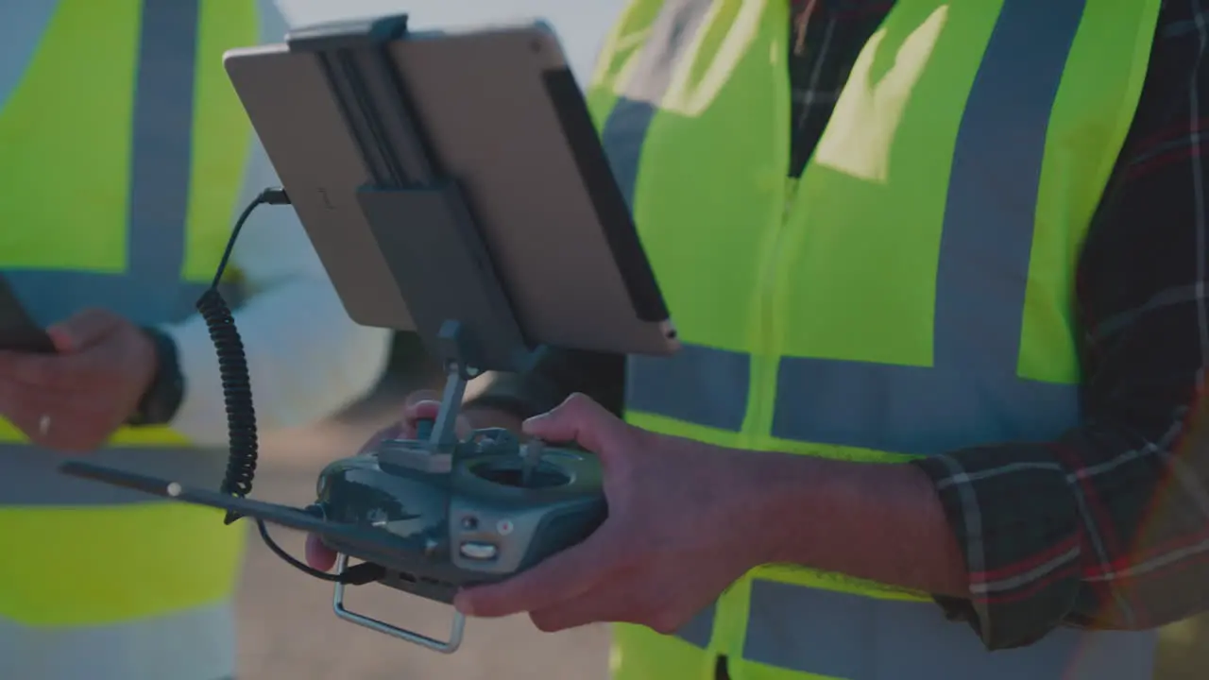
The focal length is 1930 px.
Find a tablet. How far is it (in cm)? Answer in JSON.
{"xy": [468, 144], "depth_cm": 88.7}
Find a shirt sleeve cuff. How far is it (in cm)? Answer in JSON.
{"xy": [1011, 538], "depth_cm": 98.1}
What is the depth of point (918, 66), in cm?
108.5
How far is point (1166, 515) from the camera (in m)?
0.993
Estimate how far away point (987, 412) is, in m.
1.058
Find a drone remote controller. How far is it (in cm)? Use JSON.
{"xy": [461, 324], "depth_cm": 93.9}
